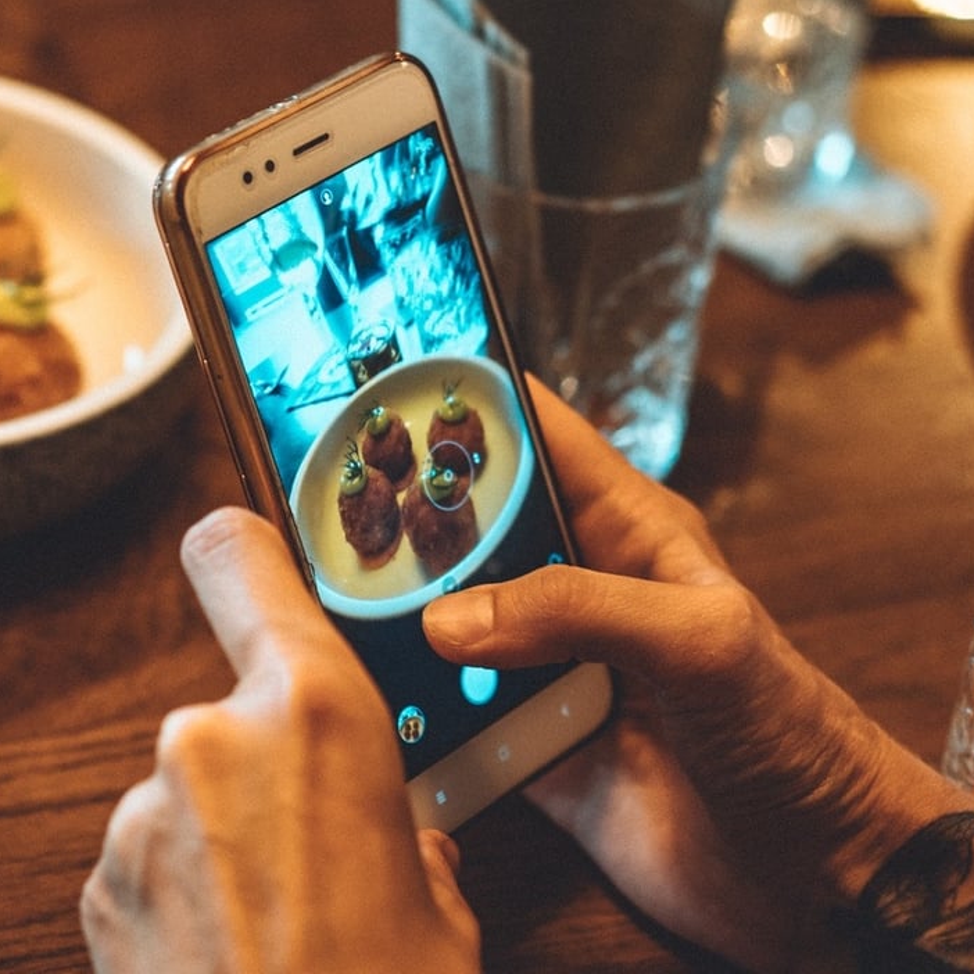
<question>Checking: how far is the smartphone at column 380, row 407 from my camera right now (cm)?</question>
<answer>around 57.1 centimetres</answer>
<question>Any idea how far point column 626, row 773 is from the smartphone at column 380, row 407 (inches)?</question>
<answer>around 4.3 inches</answer>
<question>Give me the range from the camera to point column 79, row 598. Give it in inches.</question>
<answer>around 26.1 inches</answer>
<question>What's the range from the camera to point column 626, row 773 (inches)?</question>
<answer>around 24.0 inches</answer>
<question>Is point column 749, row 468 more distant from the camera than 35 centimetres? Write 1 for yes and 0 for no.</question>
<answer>1</answer>
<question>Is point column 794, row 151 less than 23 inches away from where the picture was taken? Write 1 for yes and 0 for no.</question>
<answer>0</answer>
